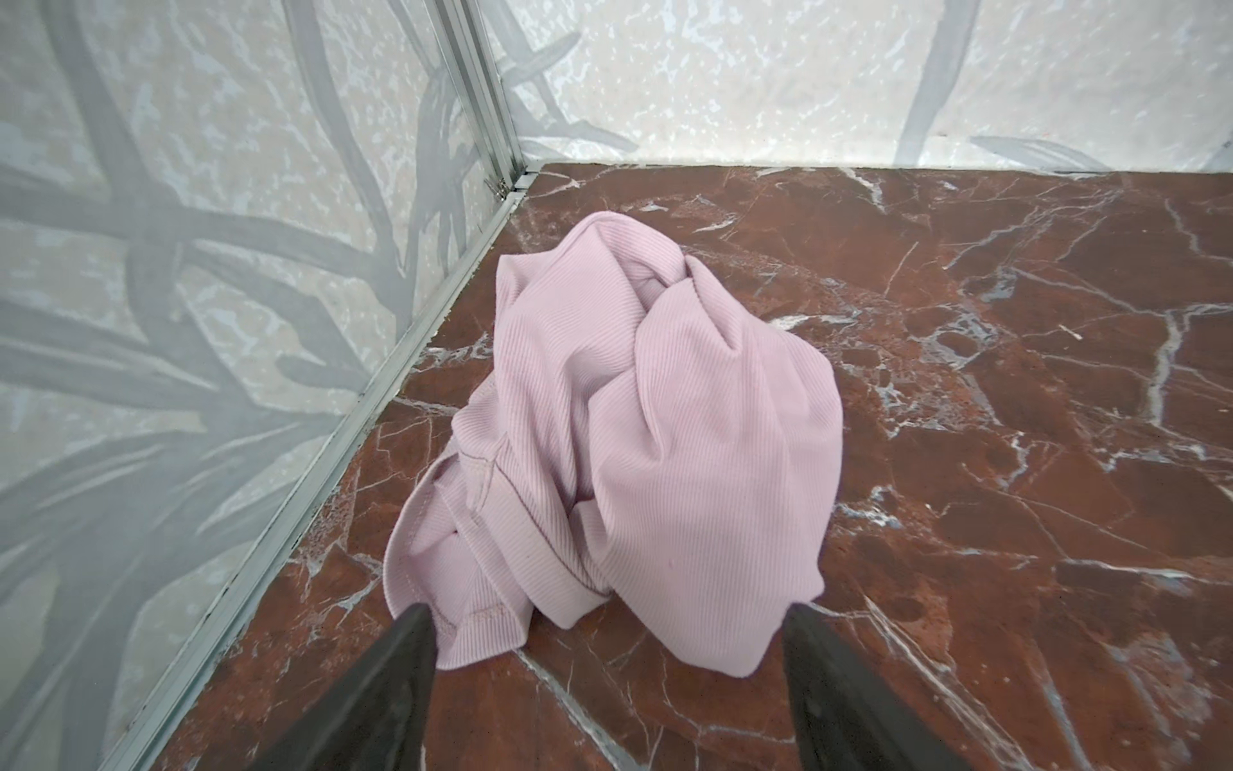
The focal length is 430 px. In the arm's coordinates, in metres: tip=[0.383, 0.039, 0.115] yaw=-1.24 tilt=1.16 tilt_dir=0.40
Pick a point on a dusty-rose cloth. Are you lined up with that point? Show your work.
Dusty-rose cloth: at (636, 469)
Spot straight below the gripper: (651, 696)
Gap right in the image ~ 0.004 m
Gap up in the image ~ 0.056 m
Image right, in the arm's axes = (cos(yaw), sin(yaw)) = (cos(-1.24), sin(-1.24)) = (0.325, -0.946)
Image up, in the arm's axes = (-sin(yaw), cos(yaw)) = (0.946, 0.325)
Move = gap right * image right + gap up * image up = 0.004 * (0.325, -0.946) + 0.056 * (0.946, 0.325) = (0.054, 0.014) m
New position = tip + move = (0.383, 0.039) + (0.054, 0.014) = (0.437, 0.053) m
Length of the move = sqrt(0.054**2 + 0.014**2) = 0.056 m
Lined up (within 0.02 m)? 0.056 >= 0.02, so no
